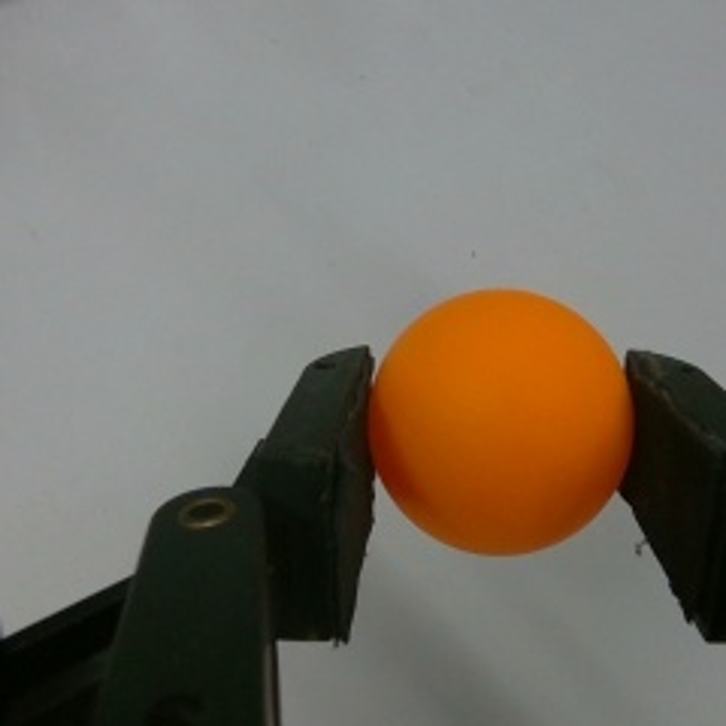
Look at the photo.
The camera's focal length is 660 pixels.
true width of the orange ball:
3.6 cm
